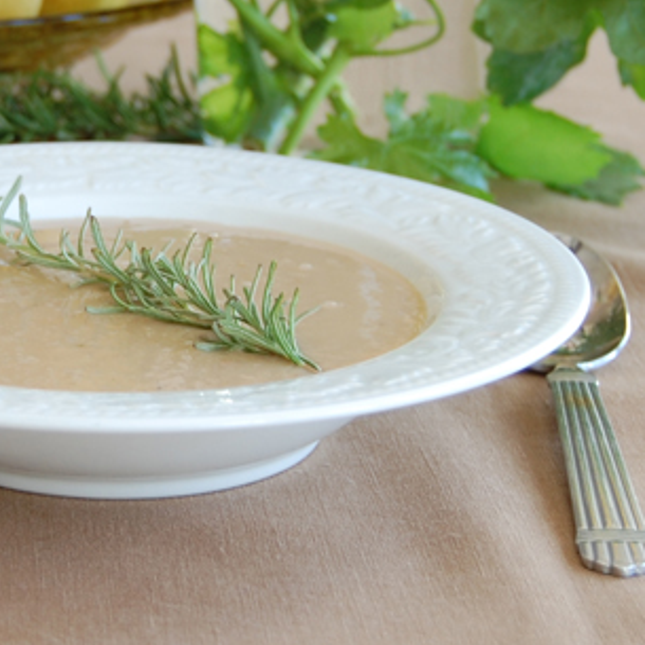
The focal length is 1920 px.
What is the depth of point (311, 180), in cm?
56.4
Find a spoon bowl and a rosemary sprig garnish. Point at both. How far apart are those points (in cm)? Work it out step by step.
Spoon bowl: at (597, 318), depth ≈ 54.3 cm
Rosemary sprig garnish: at (155, 282), depth ≈ 47.6 cm
Gap across the image ≈ 12.7 cm
Depth gap = 54.3 - 47.6 = 6.7 cm
Distance = √(gap across the image² + depth gap²) = √(12.7² + 6.7²) = 14.4 cm
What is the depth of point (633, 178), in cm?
67.5
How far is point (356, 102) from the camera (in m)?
0.650
